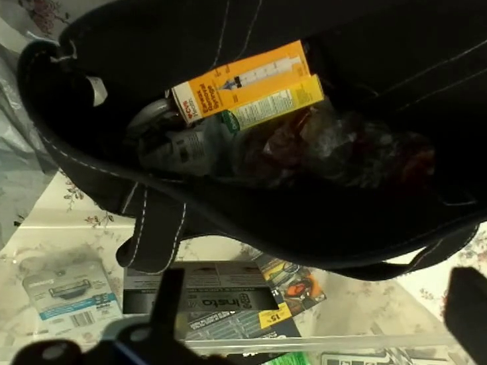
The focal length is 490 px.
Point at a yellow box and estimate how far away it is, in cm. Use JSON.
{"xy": [244, 81], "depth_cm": 47.8}
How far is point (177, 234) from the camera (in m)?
0.334
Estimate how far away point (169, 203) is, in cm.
30.6
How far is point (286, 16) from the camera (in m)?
0.362
